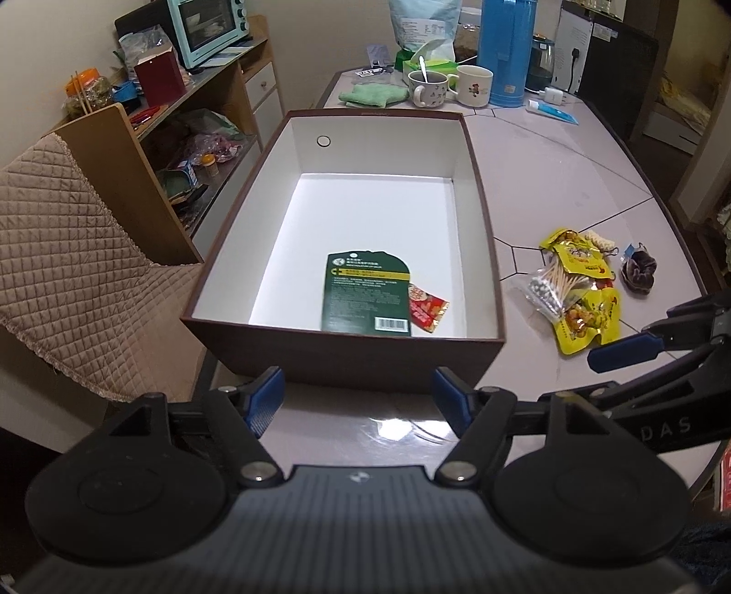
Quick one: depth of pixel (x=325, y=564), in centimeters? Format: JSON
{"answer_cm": 3.8}
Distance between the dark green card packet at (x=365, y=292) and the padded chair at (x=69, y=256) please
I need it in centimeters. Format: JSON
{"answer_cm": 73.4}
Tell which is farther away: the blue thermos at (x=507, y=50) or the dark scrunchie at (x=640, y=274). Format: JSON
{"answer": "blue thermos"}
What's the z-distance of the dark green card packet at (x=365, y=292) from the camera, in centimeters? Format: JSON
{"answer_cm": 34.9}
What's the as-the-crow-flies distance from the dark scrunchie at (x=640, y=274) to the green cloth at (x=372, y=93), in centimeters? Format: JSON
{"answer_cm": 61.6}
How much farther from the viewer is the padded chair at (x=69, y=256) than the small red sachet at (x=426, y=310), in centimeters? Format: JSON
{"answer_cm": 22.6}
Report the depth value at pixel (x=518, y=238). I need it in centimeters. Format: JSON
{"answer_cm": 42.5}
